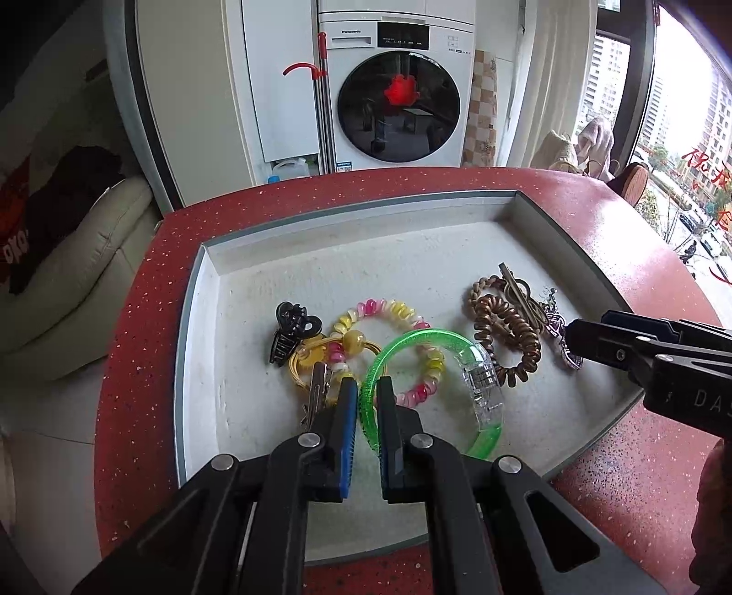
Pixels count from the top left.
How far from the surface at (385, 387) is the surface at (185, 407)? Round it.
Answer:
About 10 centimeters
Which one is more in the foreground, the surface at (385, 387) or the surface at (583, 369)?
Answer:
The surface at (385, 387)
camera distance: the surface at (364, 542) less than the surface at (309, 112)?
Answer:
Yes
